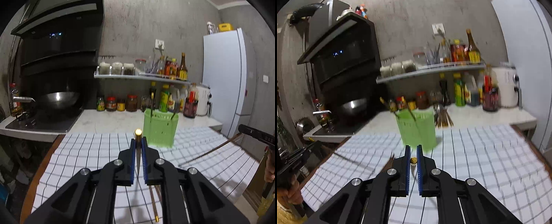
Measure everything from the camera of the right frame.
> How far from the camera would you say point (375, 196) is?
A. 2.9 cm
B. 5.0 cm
B.
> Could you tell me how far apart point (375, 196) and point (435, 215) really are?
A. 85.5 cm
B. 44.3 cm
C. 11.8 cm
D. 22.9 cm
D.
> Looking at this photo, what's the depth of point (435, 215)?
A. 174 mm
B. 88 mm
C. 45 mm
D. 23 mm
A.
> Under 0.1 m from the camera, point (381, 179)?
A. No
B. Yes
B.
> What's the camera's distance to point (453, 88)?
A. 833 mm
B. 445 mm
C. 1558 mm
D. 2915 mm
A.
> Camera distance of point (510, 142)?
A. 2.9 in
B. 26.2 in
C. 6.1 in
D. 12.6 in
D.
